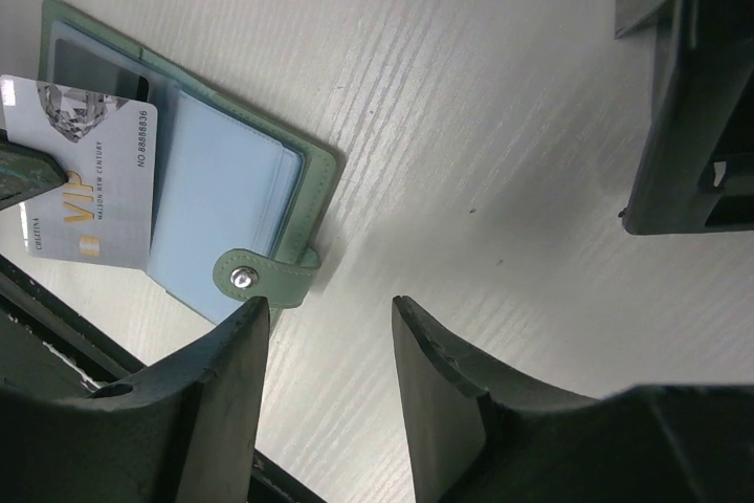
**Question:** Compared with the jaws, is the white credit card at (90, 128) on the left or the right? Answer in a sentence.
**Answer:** To grasp the white credit card at (90, 128), the jaws have to slide left.

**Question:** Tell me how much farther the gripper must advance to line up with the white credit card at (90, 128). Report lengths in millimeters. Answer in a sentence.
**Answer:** The axial distance from the jaws to the white credit card at (90, 128) is 69 mm.

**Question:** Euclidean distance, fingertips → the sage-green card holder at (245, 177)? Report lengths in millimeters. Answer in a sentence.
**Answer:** The distance separating the sage-green card holder at (245, 177) from the fingertips is 67 mm.

